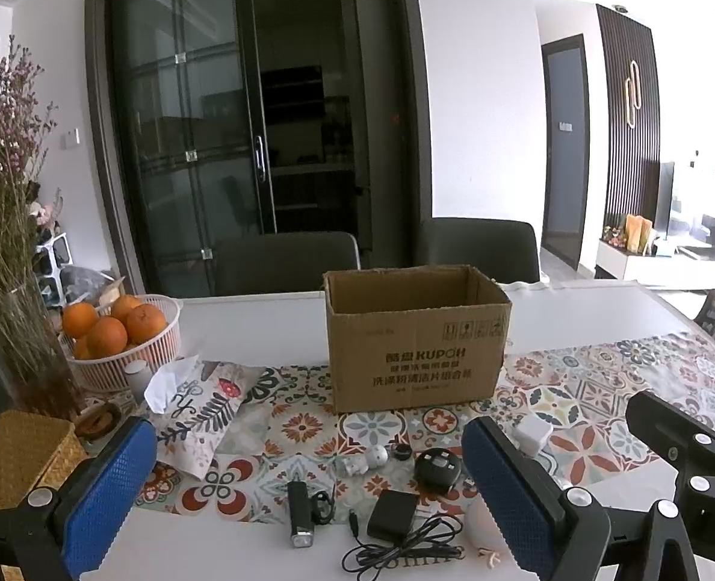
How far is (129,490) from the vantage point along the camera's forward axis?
7.6 centimetres

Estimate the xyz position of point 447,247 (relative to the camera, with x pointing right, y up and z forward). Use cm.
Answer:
(26.0, 12.3, 104.0)

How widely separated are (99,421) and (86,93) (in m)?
1.719

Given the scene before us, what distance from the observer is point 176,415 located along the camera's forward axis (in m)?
0.386

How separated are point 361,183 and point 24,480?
1786 millimetres

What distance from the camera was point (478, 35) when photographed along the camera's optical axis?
51.91 inches

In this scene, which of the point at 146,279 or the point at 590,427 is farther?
the point at 146,279

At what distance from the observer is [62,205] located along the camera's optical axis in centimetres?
145.9

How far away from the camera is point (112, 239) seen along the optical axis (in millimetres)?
1576

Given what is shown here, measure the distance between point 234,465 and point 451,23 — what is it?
5.769ft

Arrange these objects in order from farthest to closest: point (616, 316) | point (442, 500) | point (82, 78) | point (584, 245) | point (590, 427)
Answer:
point (584, 245), point (82, 78), point (616, 316), point (590, 427), point (442, 500)

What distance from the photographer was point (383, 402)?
1.566 ft

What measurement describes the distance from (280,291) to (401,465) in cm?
58.9

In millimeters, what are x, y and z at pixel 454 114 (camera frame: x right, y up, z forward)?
(443, 773, 1469)

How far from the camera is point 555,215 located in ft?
11.955

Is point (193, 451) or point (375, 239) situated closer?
point (193, 451)

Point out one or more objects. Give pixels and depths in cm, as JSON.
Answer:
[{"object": "black bike light", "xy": [298, 513], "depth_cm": 31.2}, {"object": "fabric tissue pouch", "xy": [199, 411], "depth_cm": 40.7}]

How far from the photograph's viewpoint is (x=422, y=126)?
1481 millimetres
